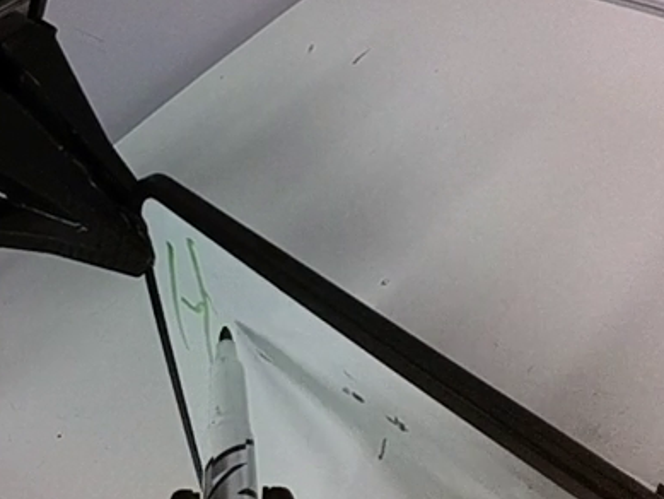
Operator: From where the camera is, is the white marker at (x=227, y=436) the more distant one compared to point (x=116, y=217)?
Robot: No
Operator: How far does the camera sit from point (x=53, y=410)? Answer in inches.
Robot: Roughly 14.7in
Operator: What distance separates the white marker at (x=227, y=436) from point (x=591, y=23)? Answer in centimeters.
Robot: Roughly 52.7cm
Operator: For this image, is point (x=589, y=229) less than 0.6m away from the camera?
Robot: Yes
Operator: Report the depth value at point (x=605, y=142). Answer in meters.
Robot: Roughly 0.400m
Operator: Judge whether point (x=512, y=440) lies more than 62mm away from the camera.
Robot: Yes
